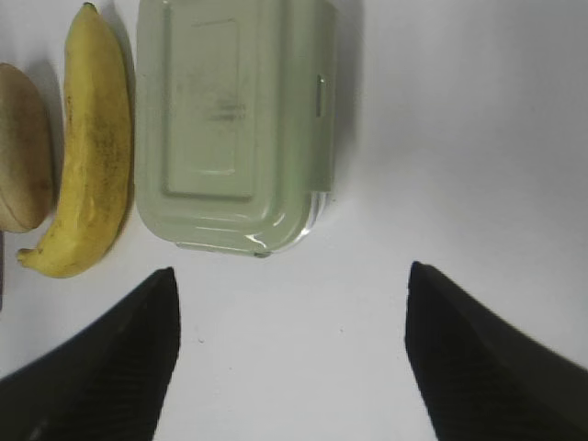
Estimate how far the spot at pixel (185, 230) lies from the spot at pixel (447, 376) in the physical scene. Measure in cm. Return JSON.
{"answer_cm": 15.5}
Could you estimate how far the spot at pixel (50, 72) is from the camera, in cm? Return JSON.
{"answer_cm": 34.6}
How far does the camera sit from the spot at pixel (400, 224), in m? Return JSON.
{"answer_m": 0.233}
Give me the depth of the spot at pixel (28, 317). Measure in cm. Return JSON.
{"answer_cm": 36.4}
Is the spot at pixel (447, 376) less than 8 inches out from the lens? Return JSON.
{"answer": true}
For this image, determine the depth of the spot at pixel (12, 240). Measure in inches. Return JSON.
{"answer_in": 14.6}
